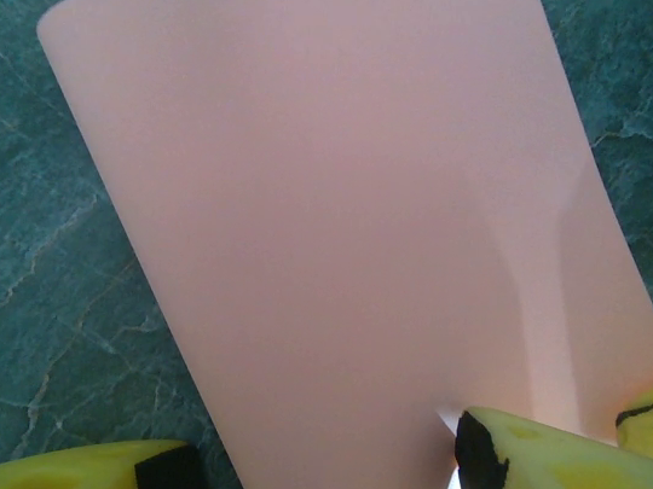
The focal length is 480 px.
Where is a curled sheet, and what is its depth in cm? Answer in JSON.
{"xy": [344, 159], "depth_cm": 8.8}
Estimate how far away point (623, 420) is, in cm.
8.9
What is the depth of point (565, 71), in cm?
9.4
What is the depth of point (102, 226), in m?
0.084
